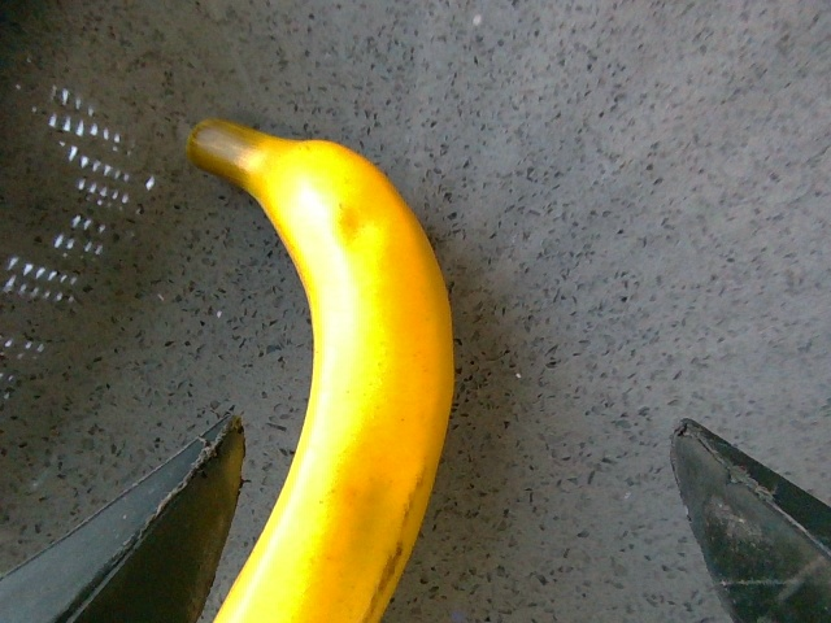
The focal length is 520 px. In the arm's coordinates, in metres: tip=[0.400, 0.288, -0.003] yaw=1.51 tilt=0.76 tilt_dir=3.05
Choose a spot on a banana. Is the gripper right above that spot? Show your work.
Banana: at (333, 548)
Going straight down, the gripper lands at: (442, 435)
Gap right in the picture ~ -0.025 m
Gap up in the picture ~ -0.026 m
Picture right, in the arm's axes = (cos(yaw), sin(yaw)) = (cos(1.51), sin(1.51)) = (0.061, 0.998)
Picture up, in the arm's axes = (-sin(yaw), cos(yaw)) = (-0.998, 0.061)
Move = gap right * picture right + gap up * picture up = -0.025 * (0.061, 0.998) + (-0.026) * (-0.998, 0.061) = (0.024, -0.027) m
Goal = tip + move = (0.400, 0.288) + (0.024, -0.027) = (0.424, 0.261) m
Length of the move = sqrt(0.024**2 + (-0.027)**2) = 0.036 m
Lined up (within 0.02 m)? 0.036 >= 0.02, so no
